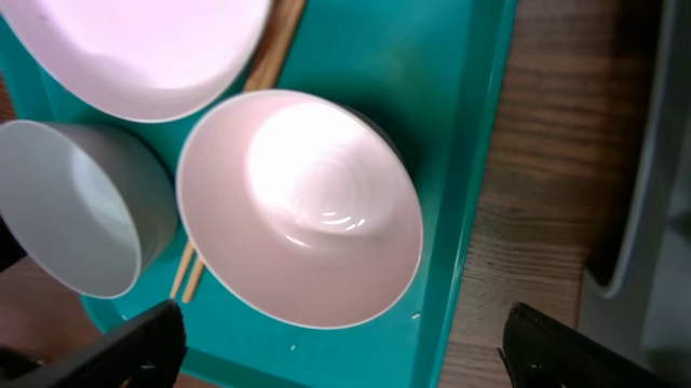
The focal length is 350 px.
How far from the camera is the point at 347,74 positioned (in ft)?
0.570

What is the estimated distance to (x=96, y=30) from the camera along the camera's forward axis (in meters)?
0.203

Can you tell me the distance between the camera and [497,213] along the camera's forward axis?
0.588 feet

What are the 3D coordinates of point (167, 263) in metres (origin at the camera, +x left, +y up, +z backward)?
(0.138, -0.056, -0.276)

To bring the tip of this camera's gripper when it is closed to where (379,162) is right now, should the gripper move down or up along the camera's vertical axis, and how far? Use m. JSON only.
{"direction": "up", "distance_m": 0.049}

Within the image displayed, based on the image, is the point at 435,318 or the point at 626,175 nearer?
the point at 626,175

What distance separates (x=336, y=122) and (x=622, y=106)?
0.403ft

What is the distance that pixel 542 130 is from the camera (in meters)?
0.158

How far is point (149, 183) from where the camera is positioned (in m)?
0.211

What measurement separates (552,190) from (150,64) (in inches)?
8.88

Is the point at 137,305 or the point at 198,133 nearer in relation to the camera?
the point at 198,133

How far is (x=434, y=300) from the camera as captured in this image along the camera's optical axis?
0.674 ft

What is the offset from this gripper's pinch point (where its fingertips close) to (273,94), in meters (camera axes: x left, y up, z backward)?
(0.027, 0.073, -0.043)

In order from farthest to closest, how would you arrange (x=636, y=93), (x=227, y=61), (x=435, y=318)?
(x=435, y=318), (x=227, y=61), (x=636, y=93)

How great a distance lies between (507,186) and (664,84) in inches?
2.70

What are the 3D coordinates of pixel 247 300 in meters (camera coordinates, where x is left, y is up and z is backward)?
(0.050, -0.057, -0.185)

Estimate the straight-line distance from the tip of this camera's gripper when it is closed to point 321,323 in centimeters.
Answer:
8.9

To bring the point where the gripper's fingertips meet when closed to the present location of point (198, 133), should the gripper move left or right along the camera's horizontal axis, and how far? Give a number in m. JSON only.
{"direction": "left", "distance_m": 0.065}

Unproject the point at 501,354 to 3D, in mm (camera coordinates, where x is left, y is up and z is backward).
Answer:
(-95, -97, -209)

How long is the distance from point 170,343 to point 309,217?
0.391 feet

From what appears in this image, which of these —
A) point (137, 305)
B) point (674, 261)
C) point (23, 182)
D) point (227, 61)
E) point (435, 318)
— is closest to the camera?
point (674, 261)

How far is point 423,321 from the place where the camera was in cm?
21.6

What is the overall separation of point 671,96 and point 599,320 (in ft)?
0.339

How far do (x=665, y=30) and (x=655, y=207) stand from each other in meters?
0.065

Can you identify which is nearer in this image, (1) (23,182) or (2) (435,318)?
(2) (435,318)

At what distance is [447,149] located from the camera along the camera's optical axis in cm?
17.2

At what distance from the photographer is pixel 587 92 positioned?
147 mm
